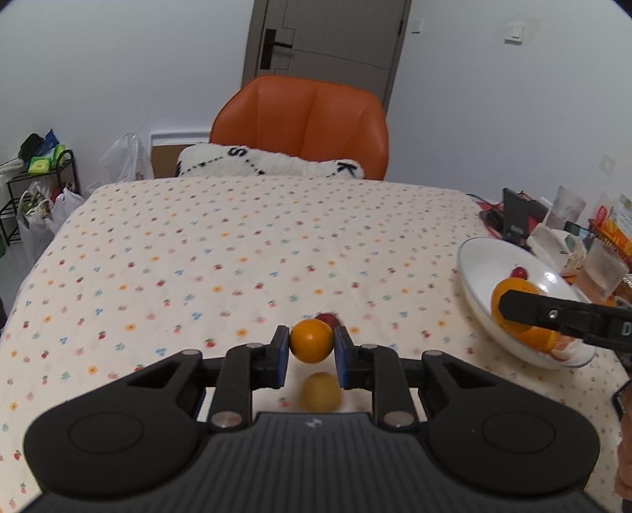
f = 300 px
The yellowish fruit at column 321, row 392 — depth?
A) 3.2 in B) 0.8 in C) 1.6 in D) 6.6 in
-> D
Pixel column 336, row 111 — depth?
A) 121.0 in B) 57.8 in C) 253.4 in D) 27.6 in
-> D
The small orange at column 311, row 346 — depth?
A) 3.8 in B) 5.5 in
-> B
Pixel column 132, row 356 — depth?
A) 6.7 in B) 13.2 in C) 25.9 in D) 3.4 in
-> A
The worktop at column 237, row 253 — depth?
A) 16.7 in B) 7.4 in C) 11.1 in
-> C
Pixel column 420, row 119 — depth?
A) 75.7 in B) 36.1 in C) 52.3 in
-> C
